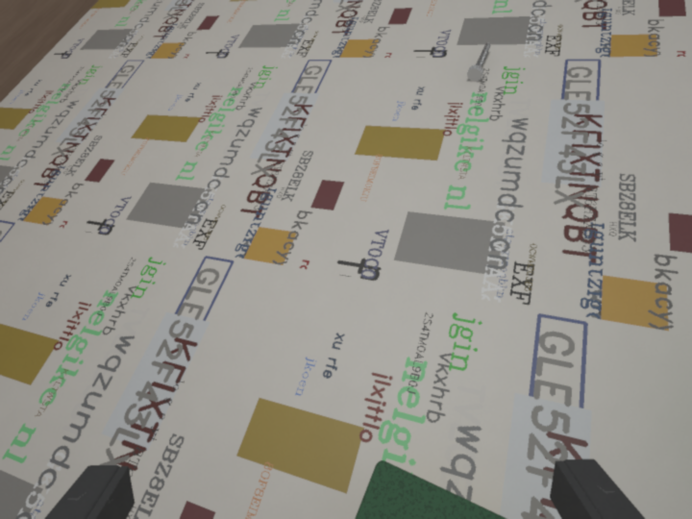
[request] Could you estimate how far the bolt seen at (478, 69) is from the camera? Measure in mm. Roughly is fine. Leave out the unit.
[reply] 346
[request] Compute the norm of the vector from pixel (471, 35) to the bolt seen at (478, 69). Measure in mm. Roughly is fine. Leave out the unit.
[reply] 65
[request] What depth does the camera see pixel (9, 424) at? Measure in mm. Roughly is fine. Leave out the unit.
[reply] 279
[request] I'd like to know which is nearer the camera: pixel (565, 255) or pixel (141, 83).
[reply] pixel (565, 255)
